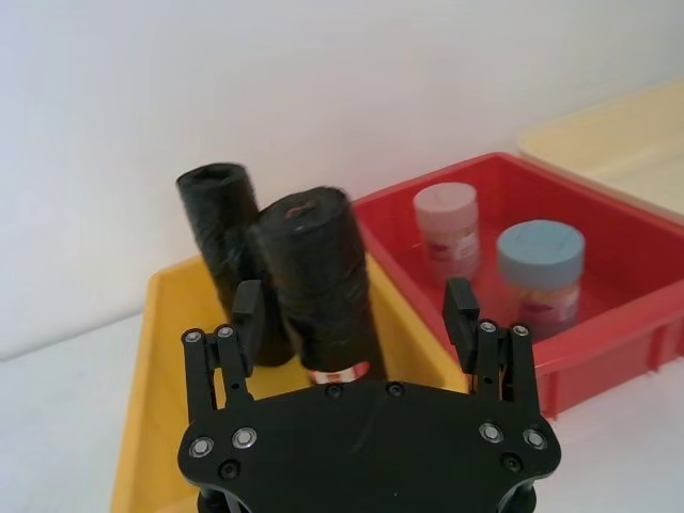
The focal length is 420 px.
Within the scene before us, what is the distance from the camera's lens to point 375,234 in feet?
1.42

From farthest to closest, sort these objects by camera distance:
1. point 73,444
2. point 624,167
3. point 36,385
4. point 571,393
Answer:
point 624,167, point 36,385, point 73,444, point 571,393

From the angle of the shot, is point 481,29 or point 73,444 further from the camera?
point 481,29

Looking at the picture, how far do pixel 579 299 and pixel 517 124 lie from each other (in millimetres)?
268

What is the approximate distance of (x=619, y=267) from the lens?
0.32 meters

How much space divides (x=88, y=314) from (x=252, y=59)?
0.33 metres

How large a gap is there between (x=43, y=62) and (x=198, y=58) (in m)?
0.12

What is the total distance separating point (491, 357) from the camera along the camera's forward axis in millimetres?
139

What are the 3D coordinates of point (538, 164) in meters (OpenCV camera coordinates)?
(0.183, -0.091, 0.393)

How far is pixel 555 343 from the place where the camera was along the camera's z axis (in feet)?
0.74

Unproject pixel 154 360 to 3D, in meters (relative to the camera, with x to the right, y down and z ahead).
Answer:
(-0.135, 0.071, 0.302)

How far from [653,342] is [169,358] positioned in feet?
1.11

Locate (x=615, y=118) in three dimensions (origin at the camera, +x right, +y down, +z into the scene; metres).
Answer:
(0.307, -0.162, 0.471)

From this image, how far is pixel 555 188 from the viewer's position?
0.36 metres

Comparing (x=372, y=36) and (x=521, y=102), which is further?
(x=521, y=102)

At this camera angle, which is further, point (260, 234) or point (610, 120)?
point (610, 120)

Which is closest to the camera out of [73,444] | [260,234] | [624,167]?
[260,234]

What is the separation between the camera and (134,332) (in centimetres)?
45.0

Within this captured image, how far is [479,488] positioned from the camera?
9.0 centimetres

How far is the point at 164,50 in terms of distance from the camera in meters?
0.37

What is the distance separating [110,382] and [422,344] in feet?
1.02

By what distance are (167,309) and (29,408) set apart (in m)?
0.16

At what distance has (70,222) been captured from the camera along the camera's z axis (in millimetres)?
418
